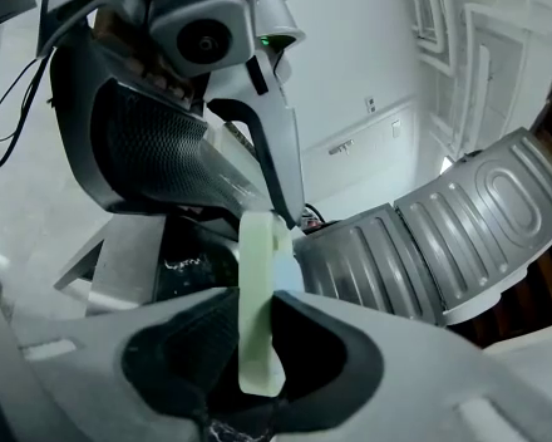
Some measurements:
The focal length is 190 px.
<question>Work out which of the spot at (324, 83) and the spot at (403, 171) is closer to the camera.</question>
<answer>spot at (324, 83)</answer>
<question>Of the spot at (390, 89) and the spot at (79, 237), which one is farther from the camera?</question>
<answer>spot at (390, 89)</answer>
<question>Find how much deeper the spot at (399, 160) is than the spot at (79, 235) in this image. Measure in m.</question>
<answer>2.22</answer>
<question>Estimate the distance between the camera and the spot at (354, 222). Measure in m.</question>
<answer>0.86</answer>
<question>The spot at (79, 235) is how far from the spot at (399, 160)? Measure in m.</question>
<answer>3.91</answer>
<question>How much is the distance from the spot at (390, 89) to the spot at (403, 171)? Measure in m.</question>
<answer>1.75</answer>
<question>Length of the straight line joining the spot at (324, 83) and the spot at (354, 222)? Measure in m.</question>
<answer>1.66</answer>
